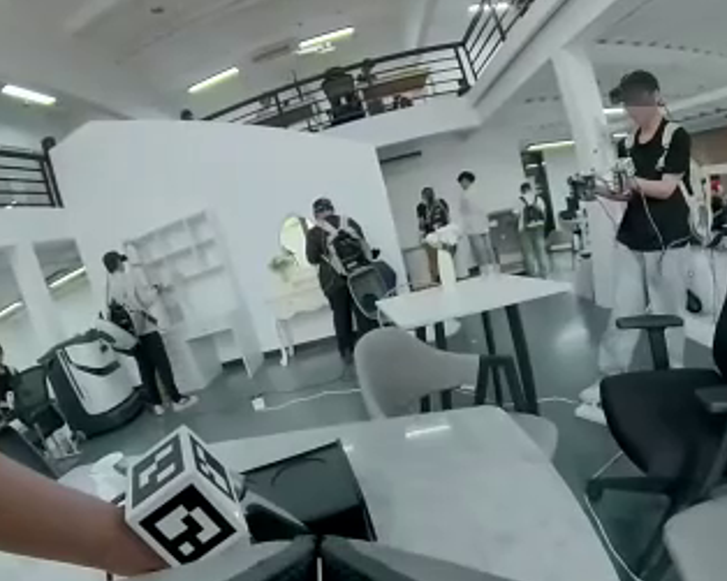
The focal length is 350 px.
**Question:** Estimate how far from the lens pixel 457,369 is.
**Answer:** 3.9 ft.

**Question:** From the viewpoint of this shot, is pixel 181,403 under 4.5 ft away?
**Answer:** No.

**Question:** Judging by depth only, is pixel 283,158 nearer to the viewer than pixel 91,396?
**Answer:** No.

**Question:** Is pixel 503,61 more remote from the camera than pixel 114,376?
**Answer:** Yes.

